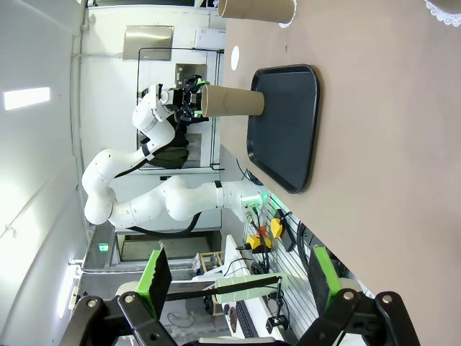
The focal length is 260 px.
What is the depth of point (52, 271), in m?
2.622
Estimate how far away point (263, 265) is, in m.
1.008
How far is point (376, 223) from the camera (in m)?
0.320
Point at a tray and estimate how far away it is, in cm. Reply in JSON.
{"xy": [281, 135], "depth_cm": 59.2}
